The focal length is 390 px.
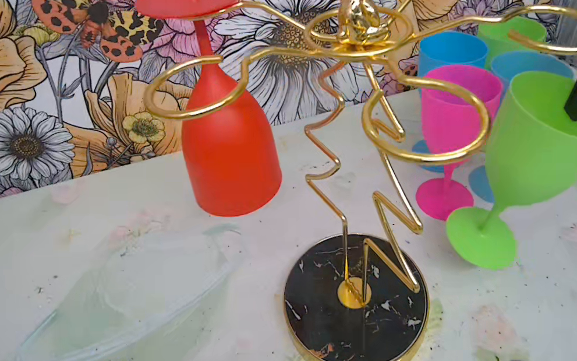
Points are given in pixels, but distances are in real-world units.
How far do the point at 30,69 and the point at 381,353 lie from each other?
1.861 ft

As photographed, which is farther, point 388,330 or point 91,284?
point 91,284

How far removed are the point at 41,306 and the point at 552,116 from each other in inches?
22.49

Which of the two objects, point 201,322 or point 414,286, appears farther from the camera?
point 201,322

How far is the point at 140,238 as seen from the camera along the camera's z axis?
54.5 centimetres

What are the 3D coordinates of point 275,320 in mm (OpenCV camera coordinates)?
(-12, 141, 435)

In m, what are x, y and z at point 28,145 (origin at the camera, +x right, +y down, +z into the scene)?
(-0.391, -0.051, 0.631)

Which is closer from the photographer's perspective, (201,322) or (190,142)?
(190,142)

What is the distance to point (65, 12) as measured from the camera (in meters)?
0.536

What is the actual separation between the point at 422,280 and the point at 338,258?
96mm

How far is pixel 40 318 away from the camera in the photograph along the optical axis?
1.575 ft

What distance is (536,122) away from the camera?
0.275 metres

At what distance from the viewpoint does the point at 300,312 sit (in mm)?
413

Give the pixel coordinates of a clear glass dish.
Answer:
[130,294]

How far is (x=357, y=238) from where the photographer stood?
0.469 meters

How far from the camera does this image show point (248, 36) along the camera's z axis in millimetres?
611

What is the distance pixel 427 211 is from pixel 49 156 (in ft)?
1.904

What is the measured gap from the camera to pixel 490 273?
0.433 metres
